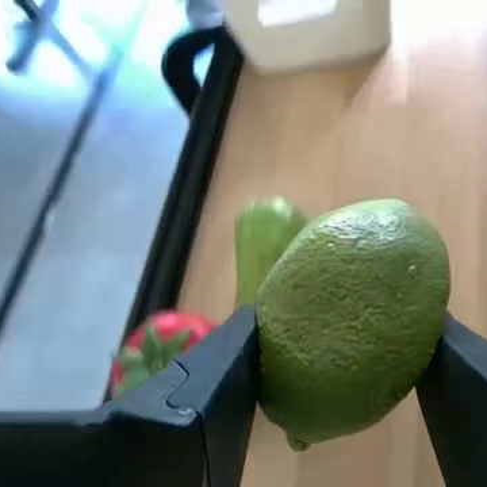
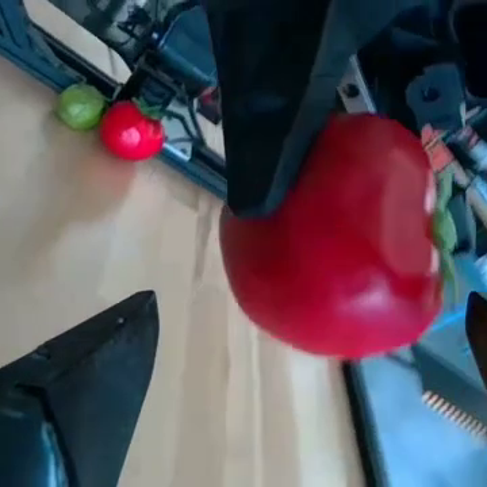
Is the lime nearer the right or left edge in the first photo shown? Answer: right
